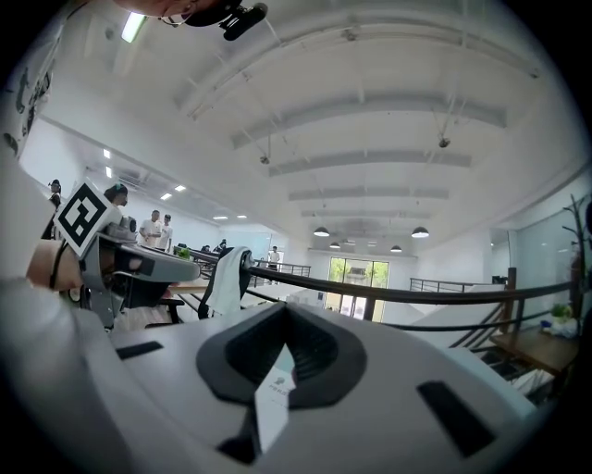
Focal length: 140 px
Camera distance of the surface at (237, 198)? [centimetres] approx. 332.9 cm
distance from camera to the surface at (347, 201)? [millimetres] approx. 4666 mm
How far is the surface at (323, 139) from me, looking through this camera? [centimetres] approx. 269.8 cm
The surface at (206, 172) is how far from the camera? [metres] approx. 2.580 m
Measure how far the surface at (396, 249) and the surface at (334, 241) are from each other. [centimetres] approx. 285.7 cm
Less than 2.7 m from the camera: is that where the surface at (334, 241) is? nope
